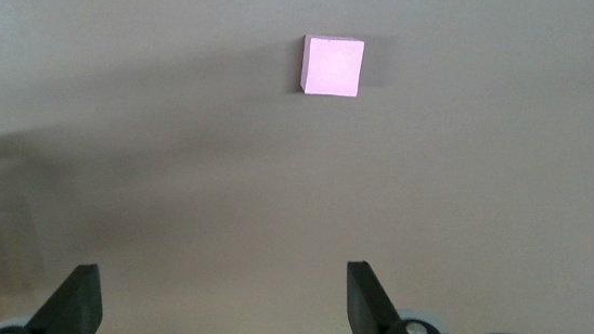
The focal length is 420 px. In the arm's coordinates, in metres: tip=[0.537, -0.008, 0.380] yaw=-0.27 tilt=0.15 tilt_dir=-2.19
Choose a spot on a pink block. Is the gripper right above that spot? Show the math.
Pink block: at (331, 71)
Going straight down, the gripper lands at: (256, 85)
Error right in the image ≈ 0.085 m
Error up in the image ≈ 0.028 m
Image right, in the arm's axes = (cos(yaw), sin(yaw)) = (cos(-0.27), sin(-0.27)) = (0.964, -0.267)
Image up, in the arm's axes = (-sin(yaw), cos(yaw)) = (0.267, 0.964)
Move = error right × image right + error up × image up = 0.085 × (0.964, -0.267) + 0.028 × (0.267, 0.964) = (0.089, 0.004) m
New position = tip + move = (0.537, -0.008) + (0.089, 0.004) = (0.626, -0.004) m
Distance to move = √(0.089² + 0.004²) = 0.089 m
Lined up (within 0.02 m)? 0.089 ≥ 0.02, so no
